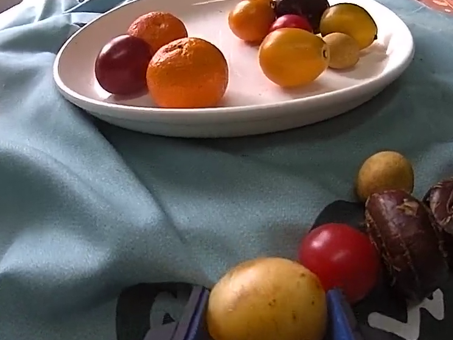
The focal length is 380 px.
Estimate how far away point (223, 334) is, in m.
0.10
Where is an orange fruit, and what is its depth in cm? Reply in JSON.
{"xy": [187, 74], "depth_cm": 18.5}
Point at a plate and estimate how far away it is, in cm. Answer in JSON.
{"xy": [214, 0], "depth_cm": 32.0}
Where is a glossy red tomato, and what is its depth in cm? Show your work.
Location: (339, 253)
Endpoints: (315, 228), (371, 290)
Size in pixels = √((371 − 315)² + (290 − 228)²) = 84 px
True size ≈ 3.0 cm
Distance from the camera = focal length × true size / size in pixels = 380 × 3.0 / 84 = 13.6 cm
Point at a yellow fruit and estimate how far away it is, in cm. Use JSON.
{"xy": [346, 16], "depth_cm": 23.5}
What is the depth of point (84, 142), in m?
0.18
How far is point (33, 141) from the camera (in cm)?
18.8
